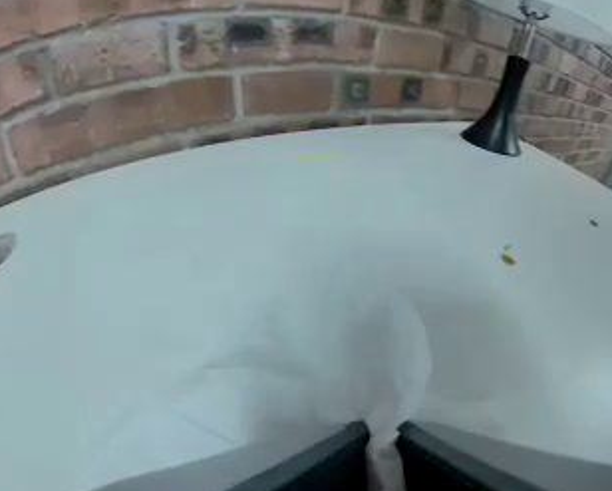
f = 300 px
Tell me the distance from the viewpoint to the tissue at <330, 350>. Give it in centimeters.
I'd estimate 13.6 cm.
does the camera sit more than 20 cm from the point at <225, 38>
yes
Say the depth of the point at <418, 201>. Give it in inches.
The point at <418, 201> sits about 9.7 in away.
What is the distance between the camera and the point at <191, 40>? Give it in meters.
0.272 m, roughly.
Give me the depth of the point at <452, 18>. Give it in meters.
Estimated at 0.360 m.
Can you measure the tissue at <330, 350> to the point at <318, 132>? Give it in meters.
0.307 m or so.
